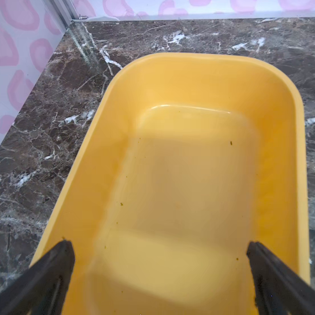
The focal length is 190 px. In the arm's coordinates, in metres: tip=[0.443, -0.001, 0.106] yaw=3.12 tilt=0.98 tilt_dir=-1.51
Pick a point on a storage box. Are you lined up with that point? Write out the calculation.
Storage box: pixel (298, 151)
Going straight down, the gripper lands at: (172, 254)
Offset right in the image ≈ 0.093 m
Offset up in the image ≈ 0.056 m
Image right, in the arm's axes = (cos(yaw), sin(yaw)) = (cos(3.12), sin(3.12)) = (-1.000, 0.022)
Image up, in the arm's axes = (-sin(yaw), cos(yaw)) = (-0.022, -1.000)
Move = offset right × image right + offset up × image up = 0.093 × (-1.000, 0.022) + 0.056 × (-0.022, -1.000) = (-0.094, -0.054) m
Target = tip + move = (0.443, -0.001) + (-0.094, -0.054) = (0.349, -0.055) m
Length of the move = √((-0.094)² + (-0.054)²) = 0.108 m
Lined up (within 0.02 m)? 0.108 ≥ 0.02, so no
